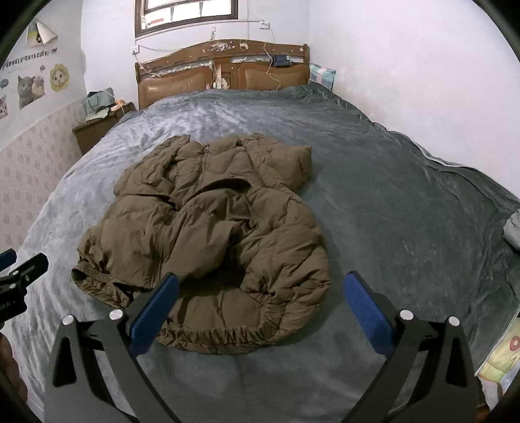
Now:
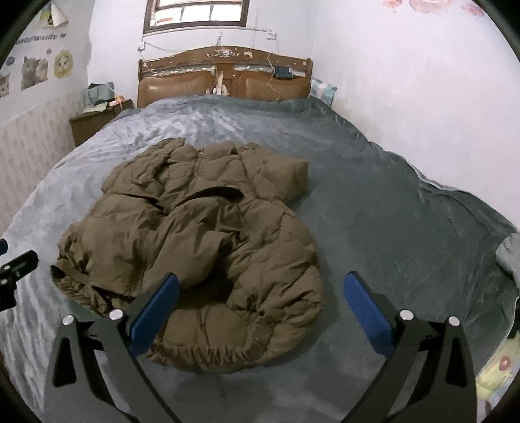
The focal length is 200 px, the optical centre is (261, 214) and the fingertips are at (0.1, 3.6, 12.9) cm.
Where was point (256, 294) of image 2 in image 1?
[267, 276]
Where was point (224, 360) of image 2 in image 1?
[240, 339]
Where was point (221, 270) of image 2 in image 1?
[232, 257]
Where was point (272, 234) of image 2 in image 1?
[279, 220]
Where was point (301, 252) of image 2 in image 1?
[307, 235]
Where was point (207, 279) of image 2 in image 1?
[220, 266]
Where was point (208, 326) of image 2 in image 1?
[224, 310]
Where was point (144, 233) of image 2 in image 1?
[159, 228]
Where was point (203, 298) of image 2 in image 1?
[218, 284]
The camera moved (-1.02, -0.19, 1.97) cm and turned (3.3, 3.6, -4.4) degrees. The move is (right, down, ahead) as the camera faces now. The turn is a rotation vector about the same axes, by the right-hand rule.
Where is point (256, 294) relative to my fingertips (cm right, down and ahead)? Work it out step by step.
In image 1: (267, 276)
Lens distortion: small
Without the rotation = (267, 276) rotated by (-3.3, -3.6, 4.4) degrees = (249, 289)
Disparity in x = 249 - 256 = -7 px, too small to triangulate
Depth ≈ 25.1 cm
Right of the camera ≈ -0.7 cm
Down from the camera ≈ 10.7 cm
Offset = (right, down, depth) - fingertips = (-0.7, 10.7, 25.1) - (0.1, 3.6, 12.9) = (-0.8, 7.1, 12.2) cm
If I closed now, would that point be between the fingertips? no
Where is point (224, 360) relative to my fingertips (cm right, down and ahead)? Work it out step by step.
In image 1: (240, 339)
Lens distortion: too large to triangulate
Depth ≈ 19.0 cm
Right of the camera ≈ -4.4 cm
Down from the camera ≈ 17.5 cm
Offset = (right, down, depth) - fingertips = (-4.4, 17.5, 19.0) - (0.1, 3.6, 12.9) = (-4.5, 13.9, 6.1) cm
If I closed now, would that point be between the fingertips? no
